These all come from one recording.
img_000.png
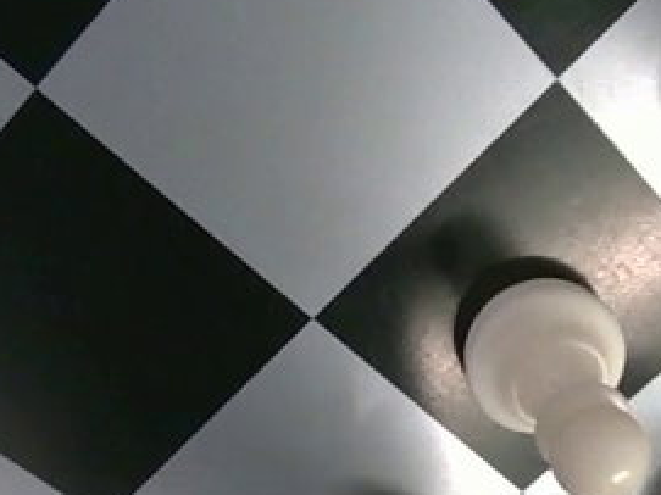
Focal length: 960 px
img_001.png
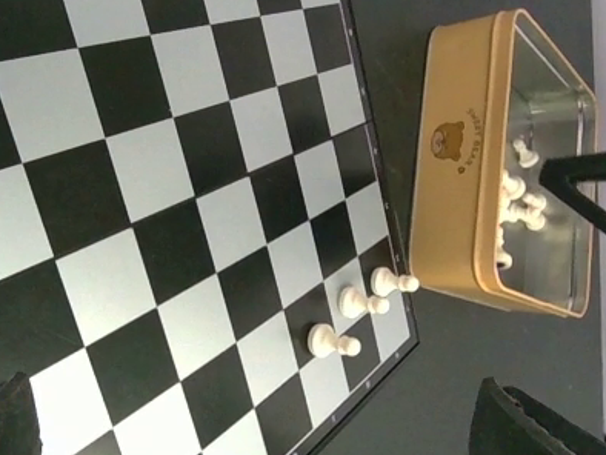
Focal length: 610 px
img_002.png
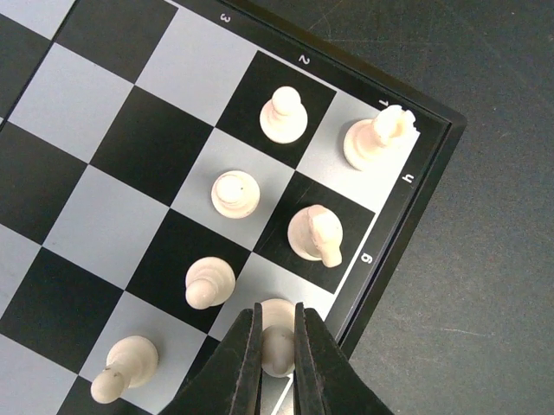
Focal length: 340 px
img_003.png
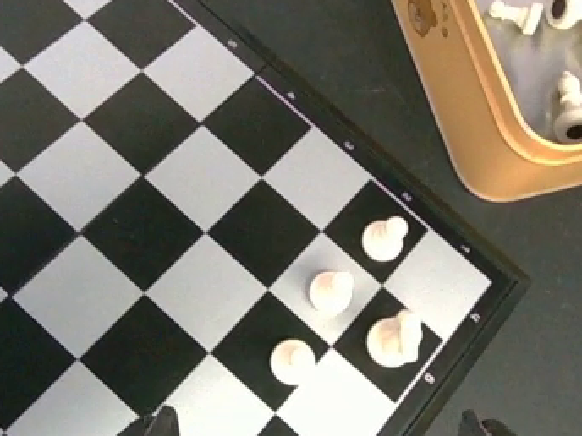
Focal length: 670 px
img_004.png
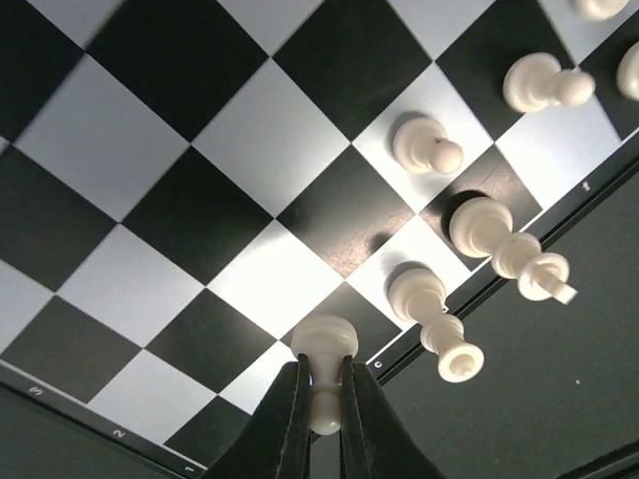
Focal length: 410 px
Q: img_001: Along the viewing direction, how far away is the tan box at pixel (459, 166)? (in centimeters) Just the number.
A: 37.6
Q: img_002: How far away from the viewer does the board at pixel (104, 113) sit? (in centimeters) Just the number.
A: 11.5
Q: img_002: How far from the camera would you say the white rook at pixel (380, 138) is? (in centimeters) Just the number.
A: 9.2
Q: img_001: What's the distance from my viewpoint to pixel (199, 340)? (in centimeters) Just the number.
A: 23.7
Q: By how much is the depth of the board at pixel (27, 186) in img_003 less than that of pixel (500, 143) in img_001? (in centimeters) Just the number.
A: 11.8
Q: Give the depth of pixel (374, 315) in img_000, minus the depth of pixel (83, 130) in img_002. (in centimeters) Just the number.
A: -2.2
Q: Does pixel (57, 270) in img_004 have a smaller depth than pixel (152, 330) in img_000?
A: No.
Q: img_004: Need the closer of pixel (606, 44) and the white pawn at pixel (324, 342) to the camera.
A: white pawn at pixel (324, 342)
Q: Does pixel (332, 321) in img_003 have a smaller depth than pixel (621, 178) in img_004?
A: No.
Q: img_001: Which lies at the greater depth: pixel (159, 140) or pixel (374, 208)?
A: pixel (374, 208)
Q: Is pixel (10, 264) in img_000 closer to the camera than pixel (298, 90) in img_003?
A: Yes.
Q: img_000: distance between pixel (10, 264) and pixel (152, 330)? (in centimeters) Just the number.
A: 1.4
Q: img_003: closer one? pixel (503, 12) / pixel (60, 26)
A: pixel (60, 26)
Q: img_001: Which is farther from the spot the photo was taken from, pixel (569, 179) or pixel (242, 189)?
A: pixel (569, 179)
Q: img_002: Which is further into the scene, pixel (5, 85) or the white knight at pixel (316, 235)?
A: pixel (5, 85)
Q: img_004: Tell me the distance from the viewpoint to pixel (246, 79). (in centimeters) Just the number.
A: 10.8
